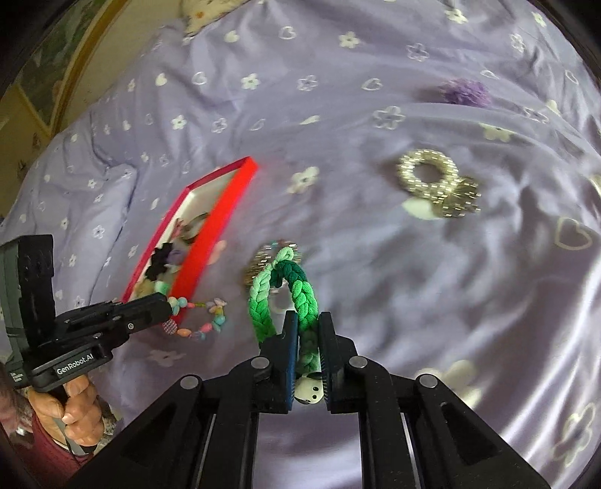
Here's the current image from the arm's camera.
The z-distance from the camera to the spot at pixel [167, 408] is 2.0in.
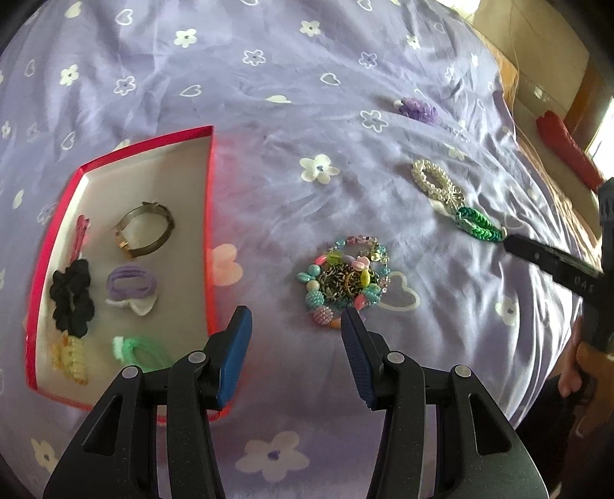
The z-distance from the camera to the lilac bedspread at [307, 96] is 12.2in.
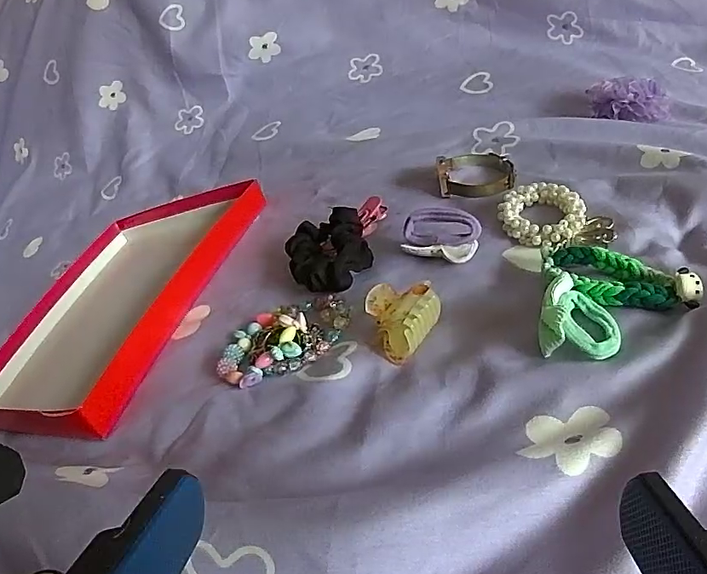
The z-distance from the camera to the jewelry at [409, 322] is 10.3in.
